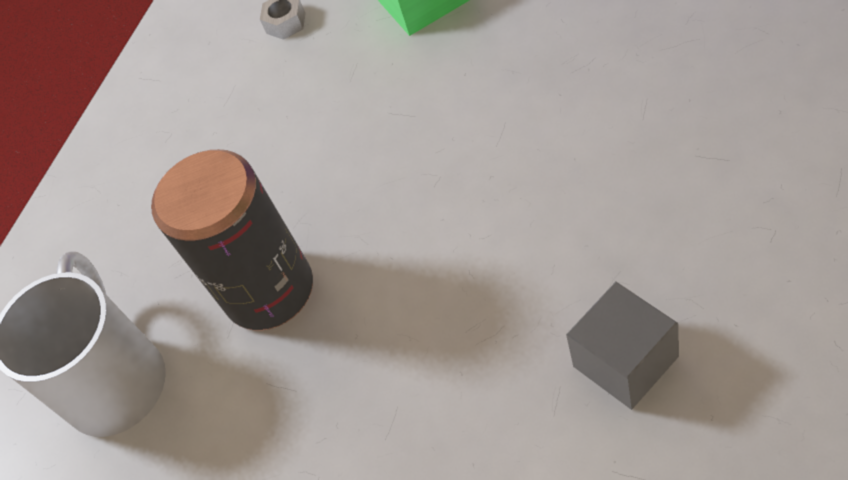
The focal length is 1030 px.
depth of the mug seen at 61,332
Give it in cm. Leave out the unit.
68.8
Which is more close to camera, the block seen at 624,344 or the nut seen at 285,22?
block
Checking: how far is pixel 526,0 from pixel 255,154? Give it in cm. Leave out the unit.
24.4
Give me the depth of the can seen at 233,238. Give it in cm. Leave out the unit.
60.9
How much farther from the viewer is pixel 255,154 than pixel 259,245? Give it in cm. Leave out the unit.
15.7
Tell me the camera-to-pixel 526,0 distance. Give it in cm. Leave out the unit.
81.1
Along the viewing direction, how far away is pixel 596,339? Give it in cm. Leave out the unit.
59.0
